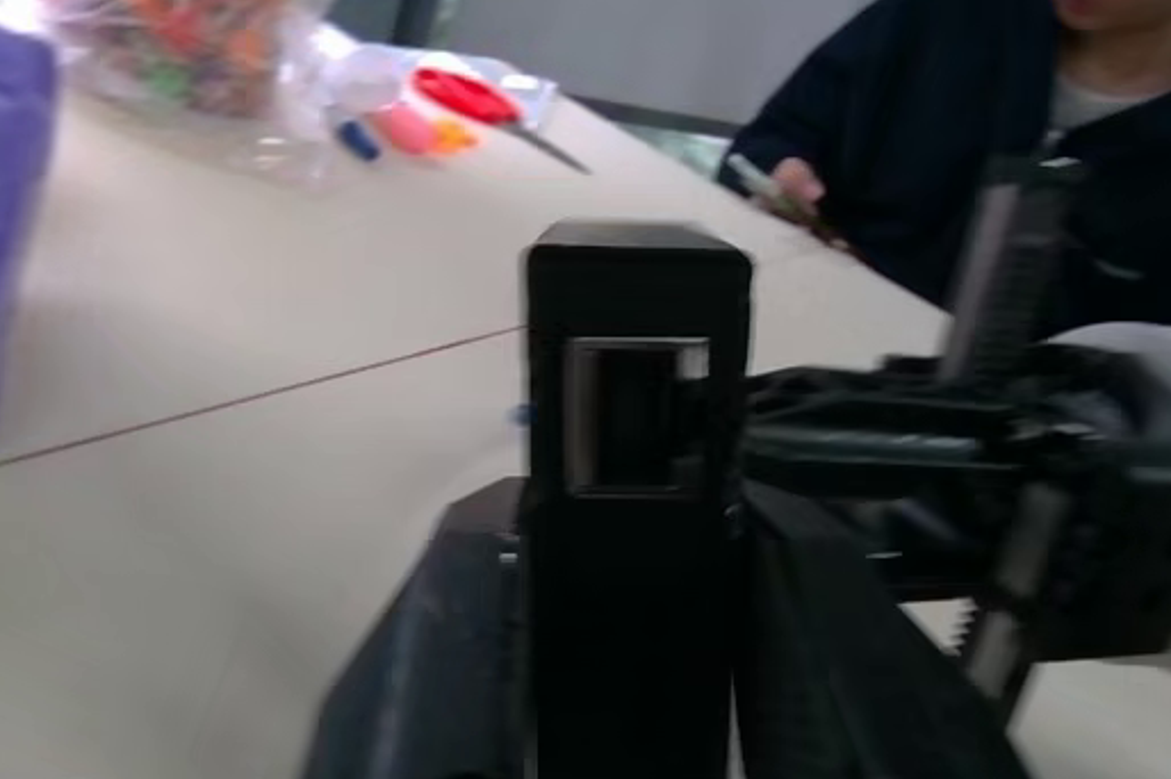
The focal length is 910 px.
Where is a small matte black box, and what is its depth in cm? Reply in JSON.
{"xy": [634, 525], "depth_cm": 8.5}
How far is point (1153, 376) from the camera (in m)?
0.160
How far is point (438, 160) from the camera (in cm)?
56.3
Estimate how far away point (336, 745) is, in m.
0.062
